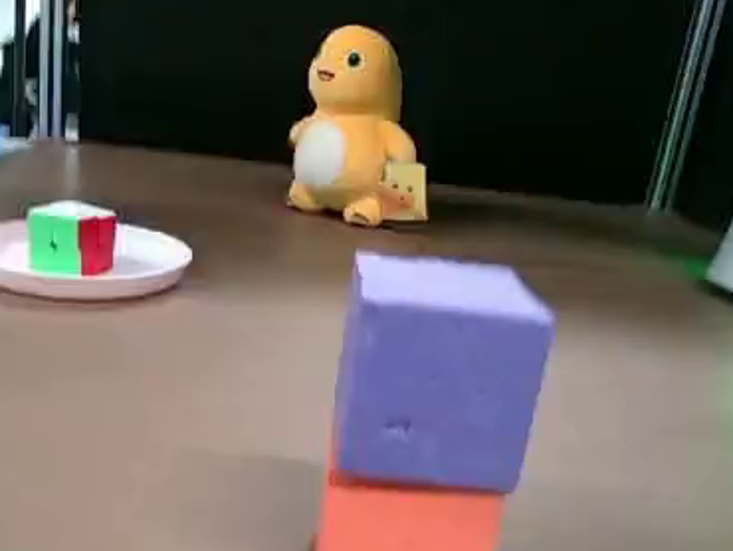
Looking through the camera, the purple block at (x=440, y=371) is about 0.240 meters away.
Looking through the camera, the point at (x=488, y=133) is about 1.484 meters away.
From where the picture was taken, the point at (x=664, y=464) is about 0.436 meters away.
